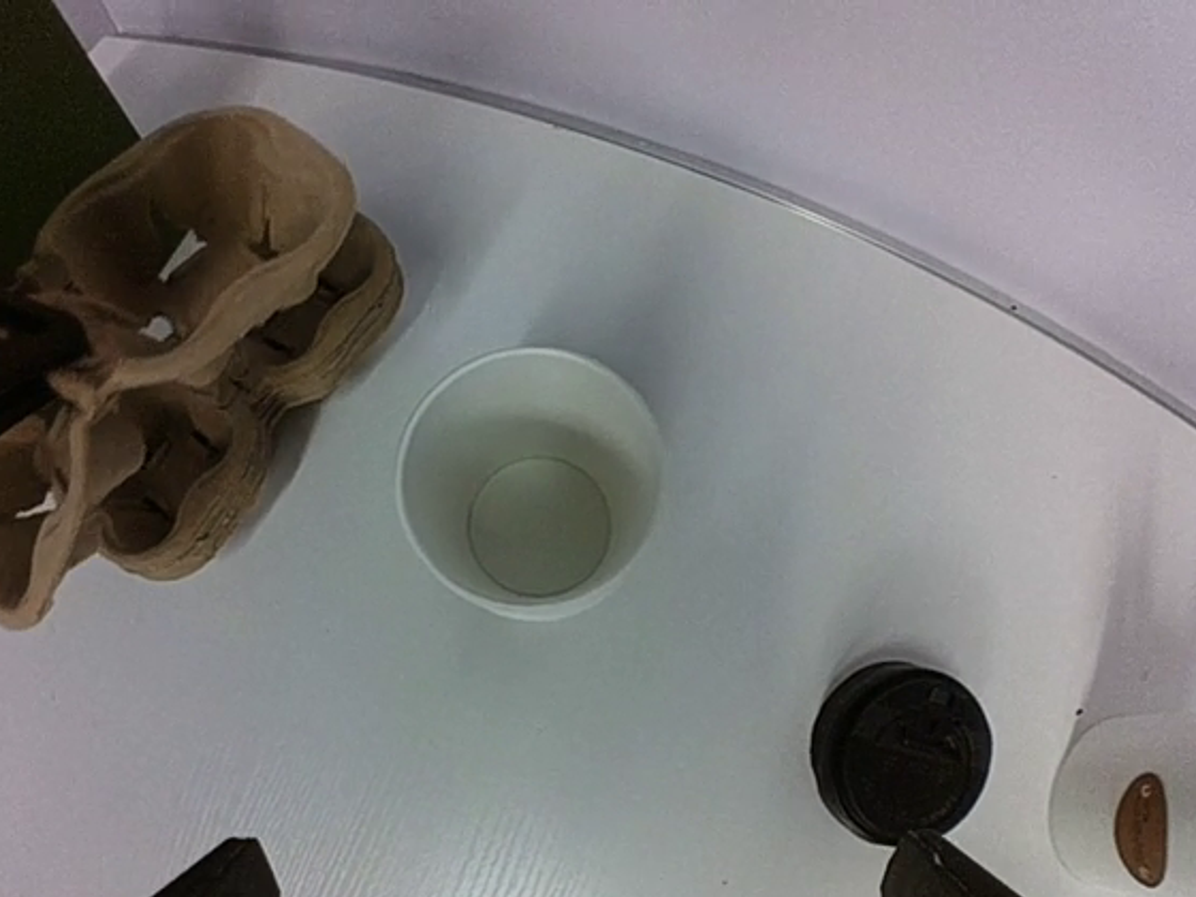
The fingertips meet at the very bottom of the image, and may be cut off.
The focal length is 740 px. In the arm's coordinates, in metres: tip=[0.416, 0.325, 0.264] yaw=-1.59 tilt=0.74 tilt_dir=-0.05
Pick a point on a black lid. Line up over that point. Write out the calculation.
Black lid: pixel (900, 748)
Spot straight below the gripper: (567, 770)
Gap right in the picture ≈ 0.157 m
Gap up in the picture ≈ 0.003 m
Picture right, in the arm's axes = (cos(yaw), sin(yaw)) = (cos(-1.59), sin(-1.59)) = (-0.019, -1.000)
Picture up, in the arm's axes = (-sin(yaw), cos(yaw)) = (1.000, -0.019)
Move = gap right · picture right + gap up · picture up = 0.157 · (-0.019, -1.000) + 0.003 · (1.000, -0.019) = (0.000, -0.157) m
Target = tip + move = (0.416, 0.325) + (0.000, -0.157) = (0.416, 0.168) m
Distance to move = √(0.000² + (-0.157)²) = 0.157 m
Lined up before the move (within 0.02 m)? 0.157 ≥ 0.02, so no
